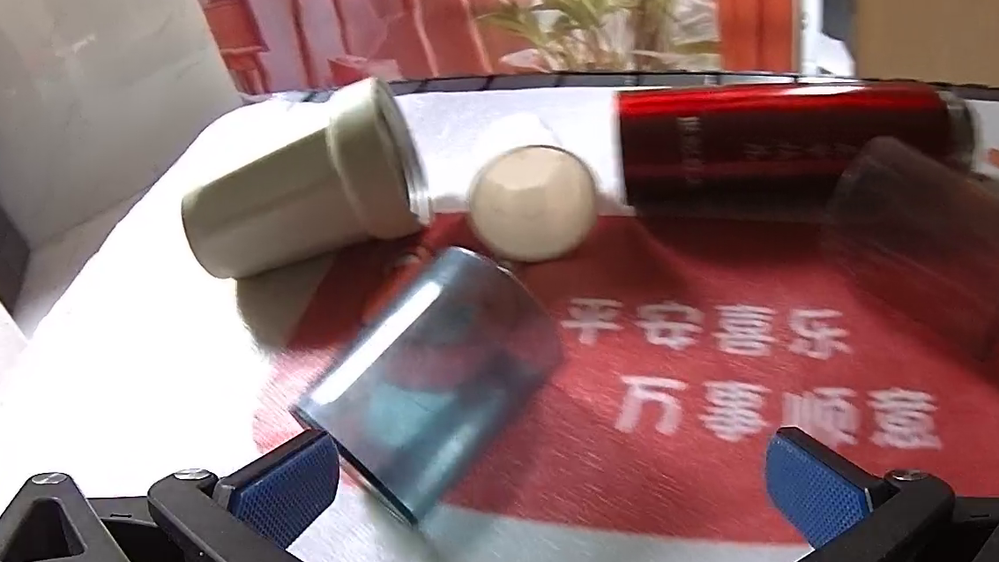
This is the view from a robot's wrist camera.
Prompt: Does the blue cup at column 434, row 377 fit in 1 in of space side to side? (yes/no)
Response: No.

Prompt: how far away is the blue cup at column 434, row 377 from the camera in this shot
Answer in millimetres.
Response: 217

